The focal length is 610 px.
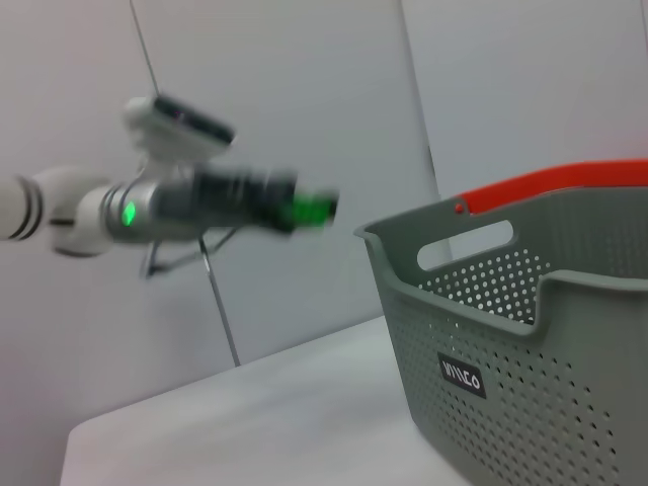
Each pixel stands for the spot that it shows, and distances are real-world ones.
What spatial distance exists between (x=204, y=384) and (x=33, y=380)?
22.1cm

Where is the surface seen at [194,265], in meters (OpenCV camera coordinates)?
(-0.190, 0.028, 0.862)

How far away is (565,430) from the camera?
348 mm

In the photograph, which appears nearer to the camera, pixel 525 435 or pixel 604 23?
pixel 525 435

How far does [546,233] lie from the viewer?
0.648 metres

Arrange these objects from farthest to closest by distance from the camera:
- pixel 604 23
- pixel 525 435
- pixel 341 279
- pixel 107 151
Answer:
pixel 341 279 > pixel 107 151 > pixel 604 23 > pixel 525 435

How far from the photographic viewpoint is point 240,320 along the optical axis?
891 mm

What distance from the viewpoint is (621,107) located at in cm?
61.0

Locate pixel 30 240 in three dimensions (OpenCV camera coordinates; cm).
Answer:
(-38.5, -0.7, 79.7)

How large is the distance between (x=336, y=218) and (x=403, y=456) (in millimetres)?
426

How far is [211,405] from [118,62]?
45.7 cm

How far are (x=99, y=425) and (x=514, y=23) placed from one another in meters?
0.720

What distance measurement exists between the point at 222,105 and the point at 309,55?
5.67 inches

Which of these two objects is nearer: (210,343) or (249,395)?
(249,395)

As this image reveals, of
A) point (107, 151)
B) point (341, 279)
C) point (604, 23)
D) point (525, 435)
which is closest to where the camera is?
point (525, 435)

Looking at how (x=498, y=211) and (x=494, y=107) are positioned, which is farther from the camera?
(x=494, y=107)

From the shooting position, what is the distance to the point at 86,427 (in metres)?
0.816

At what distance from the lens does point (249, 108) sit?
855mm

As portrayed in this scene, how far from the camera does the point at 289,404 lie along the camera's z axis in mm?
727

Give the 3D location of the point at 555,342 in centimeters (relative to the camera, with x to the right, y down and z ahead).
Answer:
(11.9, 5.2, 32.8)

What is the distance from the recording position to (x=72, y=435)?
801 millimetres

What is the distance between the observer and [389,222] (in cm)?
59.4

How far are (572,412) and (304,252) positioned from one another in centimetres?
60.0
